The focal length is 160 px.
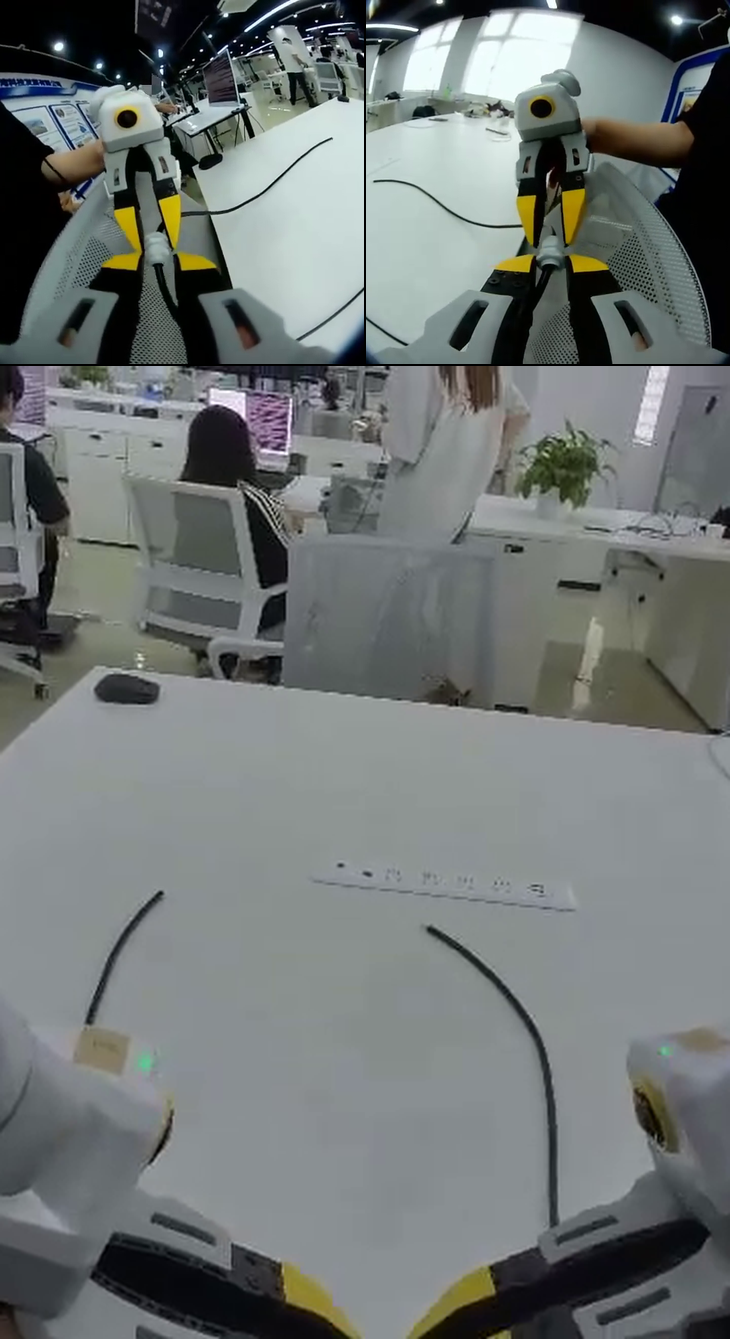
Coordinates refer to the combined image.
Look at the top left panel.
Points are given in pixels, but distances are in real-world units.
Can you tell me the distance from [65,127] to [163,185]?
338.2cm

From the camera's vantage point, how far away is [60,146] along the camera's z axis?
7.286ft

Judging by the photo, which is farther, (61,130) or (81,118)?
(81,118)

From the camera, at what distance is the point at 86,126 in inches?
121.75

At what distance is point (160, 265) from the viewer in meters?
0.116

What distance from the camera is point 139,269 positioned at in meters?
0.085

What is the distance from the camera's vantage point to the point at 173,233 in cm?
13.5

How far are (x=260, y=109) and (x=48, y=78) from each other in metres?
5.357

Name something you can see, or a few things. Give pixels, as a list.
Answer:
- thin black cable [164, 291]

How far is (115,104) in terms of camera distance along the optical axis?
14.5cm

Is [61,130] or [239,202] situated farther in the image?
[61,130]

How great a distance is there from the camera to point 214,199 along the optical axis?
43.7 centimetres

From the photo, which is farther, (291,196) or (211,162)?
(211,162)

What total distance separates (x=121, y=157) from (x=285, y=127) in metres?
0.701

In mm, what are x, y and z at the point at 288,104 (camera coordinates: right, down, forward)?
(2946, -2061, 3243)

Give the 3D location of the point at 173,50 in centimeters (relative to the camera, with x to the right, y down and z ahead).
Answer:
(-9.7, -437.9, 401.0)

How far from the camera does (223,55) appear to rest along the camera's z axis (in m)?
0.529

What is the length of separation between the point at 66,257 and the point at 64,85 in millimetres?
4233
